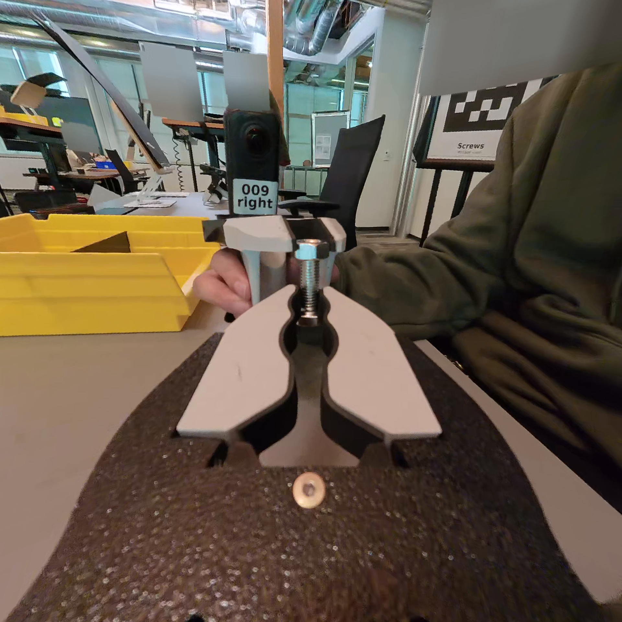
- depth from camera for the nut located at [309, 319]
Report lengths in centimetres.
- Roughly 13.1 cm
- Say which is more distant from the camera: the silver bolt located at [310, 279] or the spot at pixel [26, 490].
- The spot at pixel [26, 490]
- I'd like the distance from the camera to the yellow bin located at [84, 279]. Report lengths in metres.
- Roughly 0.269 m
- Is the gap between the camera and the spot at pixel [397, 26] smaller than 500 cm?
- Yep
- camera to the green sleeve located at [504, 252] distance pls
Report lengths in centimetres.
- Roughly 30.8 cm
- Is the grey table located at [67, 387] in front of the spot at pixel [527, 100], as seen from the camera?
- Yep
